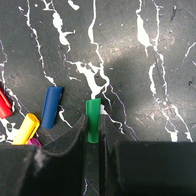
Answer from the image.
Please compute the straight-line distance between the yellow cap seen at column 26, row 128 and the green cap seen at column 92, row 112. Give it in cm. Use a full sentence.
The yellow cap seen at column 26, row 128 and the green cap seen at column 92, row 112 sit about 6.6 cm from each other.
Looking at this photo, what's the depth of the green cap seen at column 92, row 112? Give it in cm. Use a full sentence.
Measured from the camera, the green cap seen at column 92, row 112 is 14.2 cm away.
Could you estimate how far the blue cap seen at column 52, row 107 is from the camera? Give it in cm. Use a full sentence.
From the lens, the blue cap seen at column 52, row 107 is about 14.7 cm away.
